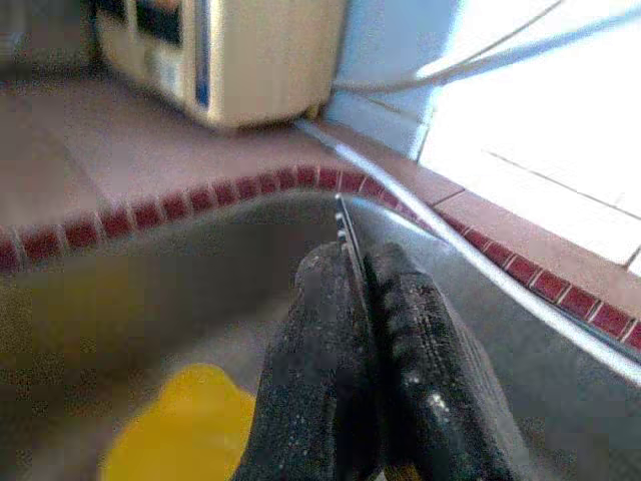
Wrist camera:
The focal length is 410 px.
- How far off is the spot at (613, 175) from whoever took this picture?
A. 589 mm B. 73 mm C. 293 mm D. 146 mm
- C.
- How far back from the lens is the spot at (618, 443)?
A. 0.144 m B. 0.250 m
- B.
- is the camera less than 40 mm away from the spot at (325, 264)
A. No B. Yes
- A.
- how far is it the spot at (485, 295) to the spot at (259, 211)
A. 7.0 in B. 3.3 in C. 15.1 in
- A.
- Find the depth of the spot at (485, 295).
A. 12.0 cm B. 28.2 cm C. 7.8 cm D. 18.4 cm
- B.
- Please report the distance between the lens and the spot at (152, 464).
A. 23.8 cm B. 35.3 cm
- A.
